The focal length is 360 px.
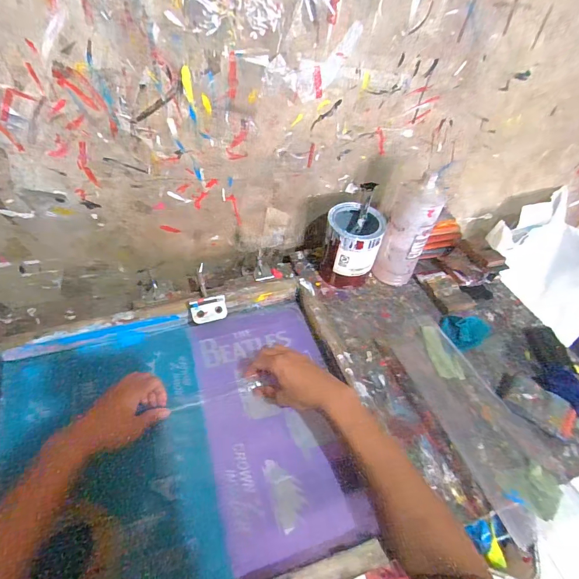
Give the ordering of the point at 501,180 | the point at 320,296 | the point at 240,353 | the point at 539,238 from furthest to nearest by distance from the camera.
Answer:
the point at 539,238 > the point at 501,180 > the point at 320,296 > the point at 240,353

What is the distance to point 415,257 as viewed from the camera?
702mm

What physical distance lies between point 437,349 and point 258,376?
0.323 meters

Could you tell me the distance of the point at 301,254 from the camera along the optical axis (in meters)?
0.793

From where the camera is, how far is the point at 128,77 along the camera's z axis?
48.8 cm

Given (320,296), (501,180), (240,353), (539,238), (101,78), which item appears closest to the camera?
(101,78)

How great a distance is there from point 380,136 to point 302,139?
6.17 inches

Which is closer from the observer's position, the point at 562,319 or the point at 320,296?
the point at 320,296

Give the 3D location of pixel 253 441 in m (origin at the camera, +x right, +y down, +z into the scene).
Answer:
(-0.054, 0.228, 0.547)

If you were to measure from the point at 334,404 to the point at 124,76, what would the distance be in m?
0.520

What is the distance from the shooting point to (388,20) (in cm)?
53.6

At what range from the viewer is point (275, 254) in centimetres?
80.2

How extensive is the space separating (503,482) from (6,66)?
33.53 inches

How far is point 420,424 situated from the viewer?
1.856 ft

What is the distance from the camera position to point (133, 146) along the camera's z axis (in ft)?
1.824

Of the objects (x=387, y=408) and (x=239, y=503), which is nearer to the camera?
(x=239, y=503)

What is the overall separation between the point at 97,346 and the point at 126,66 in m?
0.424

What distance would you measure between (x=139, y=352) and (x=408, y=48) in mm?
654

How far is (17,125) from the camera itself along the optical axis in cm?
49.0

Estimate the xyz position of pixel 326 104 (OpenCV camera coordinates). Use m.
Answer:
(0.061, -0.305, 0.601)

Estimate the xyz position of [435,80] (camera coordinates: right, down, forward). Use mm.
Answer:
(251, -358, 626)

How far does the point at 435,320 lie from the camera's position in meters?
0.696

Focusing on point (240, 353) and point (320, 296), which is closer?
point (240, 353)
